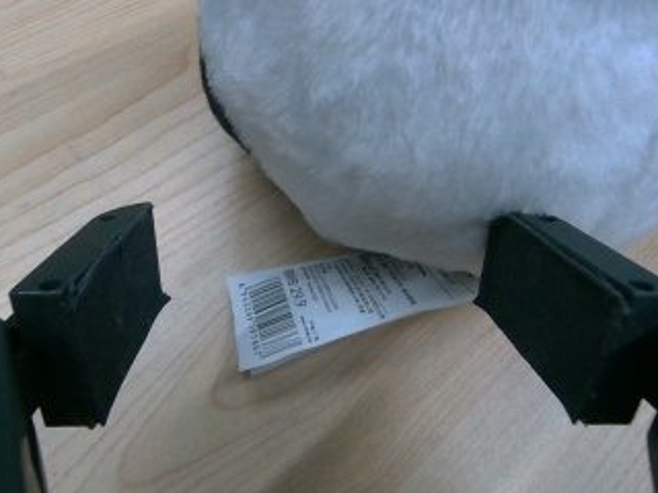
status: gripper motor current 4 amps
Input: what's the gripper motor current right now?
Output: the gripper motor current is 4 amps.
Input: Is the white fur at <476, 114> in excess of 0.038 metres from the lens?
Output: yes
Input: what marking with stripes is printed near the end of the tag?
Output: a black barcode
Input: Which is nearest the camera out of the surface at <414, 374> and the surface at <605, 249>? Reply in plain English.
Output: Depth-wise, of the surface at <414, 374> and the surface at <605, 249>, the nearer is the surface at <605, 249>.
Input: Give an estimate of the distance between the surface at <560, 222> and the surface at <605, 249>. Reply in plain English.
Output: The surface at <560, 222> and the surface at <605, 249> sit about 0.011 metres from each other.
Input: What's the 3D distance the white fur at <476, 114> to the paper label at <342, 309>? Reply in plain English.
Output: Taking depth into account, the white fur at <476, 114> and the paper label at <342, 309> are 0.066 metres apart.
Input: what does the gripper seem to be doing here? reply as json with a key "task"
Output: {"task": "reaching for the fluffy item or its tag"}
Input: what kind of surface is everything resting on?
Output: it's a light wooden surface with visible grain.
